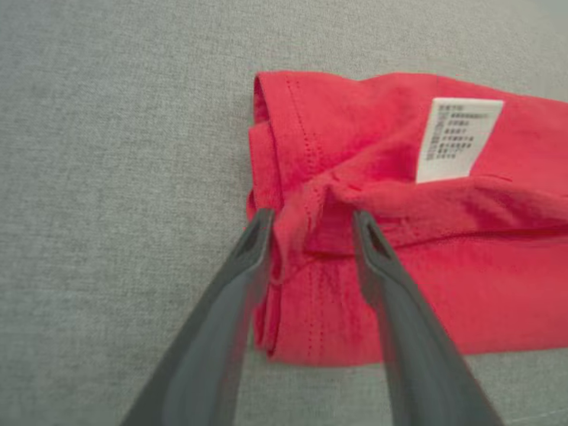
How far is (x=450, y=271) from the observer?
0.14 meters

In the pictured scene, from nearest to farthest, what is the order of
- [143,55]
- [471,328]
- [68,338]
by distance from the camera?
[68,338]
[471,328]
[143,55]

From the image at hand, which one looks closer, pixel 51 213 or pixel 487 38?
pixel 51 213

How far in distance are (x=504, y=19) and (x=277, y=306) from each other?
1.158 ft

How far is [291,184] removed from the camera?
11.9 cm

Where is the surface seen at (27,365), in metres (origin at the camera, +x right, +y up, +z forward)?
(-0.089, -0.053, 0.101)

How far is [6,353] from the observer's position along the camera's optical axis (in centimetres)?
10.1

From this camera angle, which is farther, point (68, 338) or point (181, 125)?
point (181, 125)

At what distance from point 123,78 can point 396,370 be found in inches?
6.50

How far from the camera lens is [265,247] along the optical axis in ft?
0.28

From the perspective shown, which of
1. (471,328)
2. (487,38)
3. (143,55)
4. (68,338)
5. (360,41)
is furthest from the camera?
(487,38)

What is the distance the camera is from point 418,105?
0.438 ft

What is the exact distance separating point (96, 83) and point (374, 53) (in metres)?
0.16

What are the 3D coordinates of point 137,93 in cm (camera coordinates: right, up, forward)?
(-7.1, 5.8, 14.0)

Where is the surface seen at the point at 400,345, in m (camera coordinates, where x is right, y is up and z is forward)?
(0.026, -0.030, 0.064)

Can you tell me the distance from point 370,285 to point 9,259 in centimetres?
12.9

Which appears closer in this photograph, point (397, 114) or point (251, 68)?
point (397, 114)

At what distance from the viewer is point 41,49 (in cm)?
14.2

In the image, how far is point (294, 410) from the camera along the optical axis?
4.48 inches

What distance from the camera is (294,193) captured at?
0.12m

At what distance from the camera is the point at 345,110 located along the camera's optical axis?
0.13 meters

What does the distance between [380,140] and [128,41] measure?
0.465ft

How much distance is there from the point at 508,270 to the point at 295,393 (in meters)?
0.12
